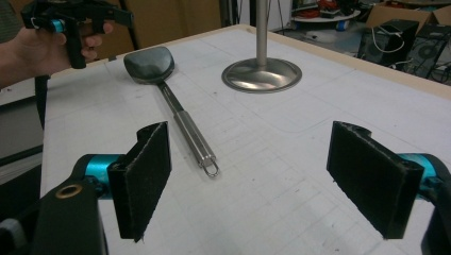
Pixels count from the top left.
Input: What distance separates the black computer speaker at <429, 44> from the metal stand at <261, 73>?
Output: 1.652 m
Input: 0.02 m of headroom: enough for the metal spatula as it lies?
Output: no
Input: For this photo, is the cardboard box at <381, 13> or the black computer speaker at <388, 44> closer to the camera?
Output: the black computer speaker
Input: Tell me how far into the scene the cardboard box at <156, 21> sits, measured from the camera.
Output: 1.592 m
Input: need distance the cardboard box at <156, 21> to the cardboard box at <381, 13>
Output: 2.293 m
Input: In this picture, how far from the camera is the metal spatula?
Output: 0.448 m
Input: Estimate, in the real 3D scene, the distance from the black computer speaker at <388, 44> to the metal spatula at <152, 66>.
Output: 1.562 m
